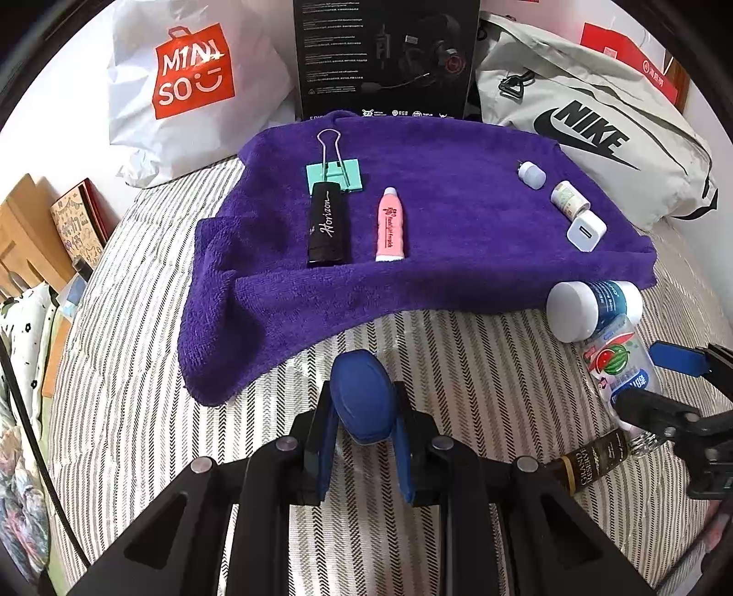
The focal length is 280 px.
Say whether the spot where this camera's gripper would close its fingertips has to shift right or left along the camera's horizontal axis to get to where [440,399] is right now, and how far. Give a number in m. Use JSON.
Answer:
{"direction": "right", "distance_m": 0.038}

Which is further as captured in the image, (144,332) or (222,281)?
(144,332)

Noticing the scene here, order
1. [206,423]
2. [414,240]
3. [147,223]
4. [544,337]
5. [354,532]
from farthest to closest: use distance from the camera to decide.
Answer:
[147,223] → [414,240] → [544,337] → [206,423] → [354,532]

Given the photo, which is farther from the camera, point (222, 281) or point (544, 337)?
point (544, 337)

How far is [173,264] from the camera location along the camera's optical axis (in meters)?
0.182

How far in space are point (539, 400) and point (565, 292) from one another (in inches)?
2.46

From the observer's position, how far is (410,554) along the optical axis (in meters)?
0.090

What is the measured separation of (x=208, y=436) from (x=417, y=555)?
11.6cm

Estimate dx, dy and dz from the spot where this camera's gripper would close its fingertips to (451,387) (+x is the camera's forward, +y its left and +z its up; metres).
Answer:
(0.002, -0.044, 0.001)

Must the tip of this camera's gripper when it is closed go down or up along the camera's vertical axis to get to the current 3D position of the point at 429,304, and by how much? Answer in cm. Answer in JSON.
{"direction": "up", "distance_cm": 4.2}

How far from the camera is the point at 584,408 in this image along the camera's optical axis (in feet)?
0.394

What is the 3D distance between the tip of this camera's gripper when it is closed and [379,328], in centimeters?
3.6

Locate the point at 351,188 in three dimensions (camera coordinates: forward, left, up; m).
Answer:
(0.201, 0.009, 0.101)

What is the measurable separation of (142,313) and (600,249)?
0.378 metres

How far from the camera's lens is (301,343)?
0.143m

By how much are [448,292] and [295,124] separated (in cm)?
22.4

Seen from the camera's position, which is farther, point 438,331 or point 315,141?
point 315,141

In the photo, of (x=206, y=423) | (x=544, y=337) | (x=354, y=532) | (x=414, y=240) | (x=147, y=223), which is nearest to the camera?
(x=354, y=532)

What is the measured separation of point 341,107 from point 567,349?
0.341 m

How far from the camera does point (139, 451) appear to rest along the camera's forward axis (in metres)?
0.110

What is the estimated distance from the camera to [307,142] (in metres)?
0.225

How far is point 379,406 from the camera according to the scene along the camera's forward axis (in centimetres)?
9.4

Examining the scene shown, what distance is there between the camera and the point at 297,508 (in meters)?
0.103

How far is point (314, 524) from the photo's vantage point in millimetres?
99

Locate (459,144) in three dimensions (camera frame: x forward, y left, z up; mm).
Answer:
(248, -104, 186)

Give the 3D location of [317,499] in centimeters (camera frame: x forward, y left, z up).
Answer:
(6.8, 1.3, -5.2)

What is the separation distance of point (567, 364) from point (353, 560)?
0.156m
